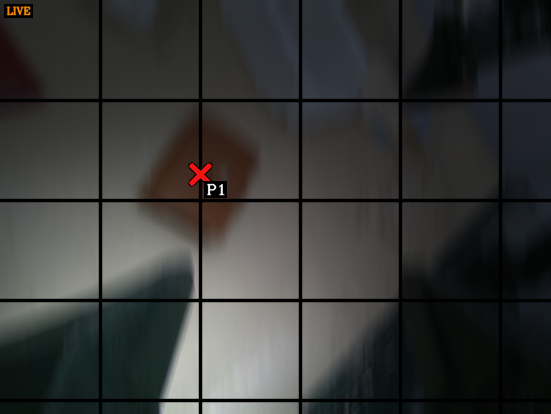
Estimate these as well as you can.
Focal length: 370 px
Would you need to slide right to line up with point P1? no
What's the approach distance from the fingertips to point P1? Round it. ~16 cm
